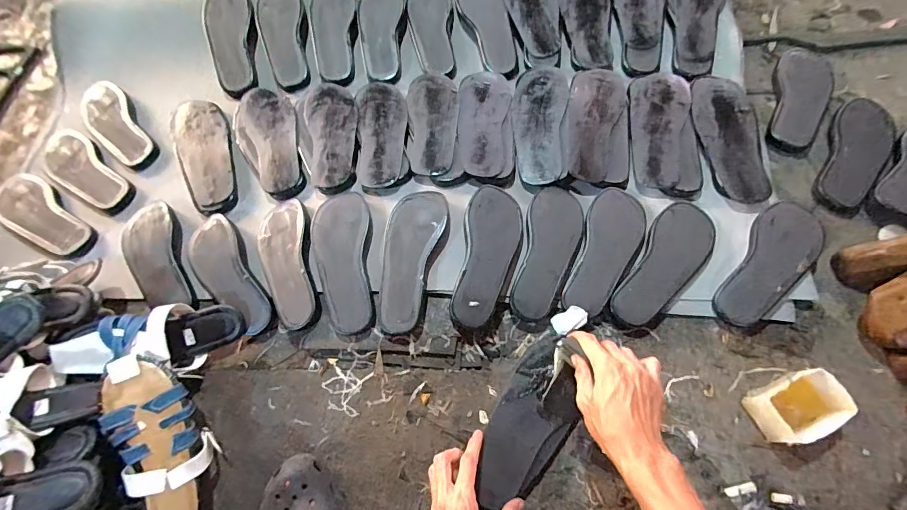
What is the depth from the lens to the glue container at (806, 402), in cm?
52.3
